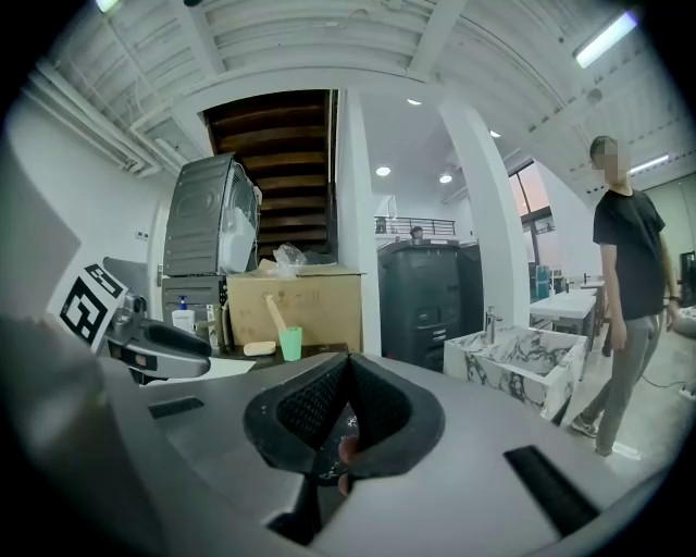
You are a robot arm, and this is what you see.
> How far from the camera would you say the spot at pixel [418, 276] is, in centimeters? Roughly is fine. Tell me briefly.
The range from the camera to the spot at pixel [418, 276] is 98 centimeters.
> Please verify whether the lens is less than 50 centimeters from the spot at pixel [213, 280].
nope
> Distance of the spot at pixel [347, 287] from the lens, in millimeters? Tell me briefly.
The z-distance from the camera to the spot at pixel [347, 287] is 594 millimeters.
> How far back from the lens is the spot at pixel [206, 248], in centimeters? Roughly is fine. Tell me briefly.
From where the picture was taken, the spot at pixel [206, 248] is about 79 centimeters away.
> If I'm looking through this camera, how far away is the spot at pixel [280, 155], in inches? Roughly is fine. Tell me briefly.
The depth of the spot at pixel [280, 155] is 60 inches.
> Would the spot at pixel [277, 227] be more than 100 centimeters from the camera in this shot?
yep
